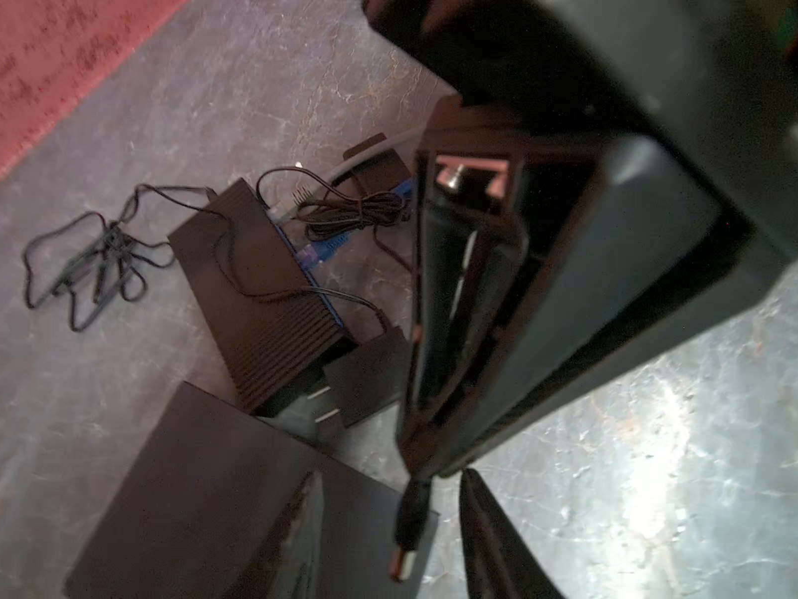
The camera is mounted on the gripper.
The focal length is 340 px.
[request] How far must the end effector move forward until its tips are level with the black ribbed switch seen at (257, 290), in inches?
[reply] About 5.1 in.
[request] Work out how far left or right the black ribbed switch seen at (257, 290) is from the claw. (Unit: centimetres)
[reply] Left 8.0 cm.
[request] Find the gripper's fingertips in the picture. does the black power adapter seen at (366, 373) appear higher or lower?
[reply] Higher.
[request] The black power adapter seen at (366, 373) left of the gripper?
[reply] Yes.
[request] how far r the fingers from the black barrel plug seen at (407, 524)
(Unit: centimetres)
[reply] About 0.9 cm.
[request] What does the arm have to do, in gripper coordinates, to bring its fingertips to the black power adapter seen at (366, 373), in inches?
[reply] Left 0.5 in, then down 1.1 in, then forward 3.4 in.
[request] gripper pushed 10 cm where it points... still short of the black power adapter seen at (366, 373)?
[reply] No.
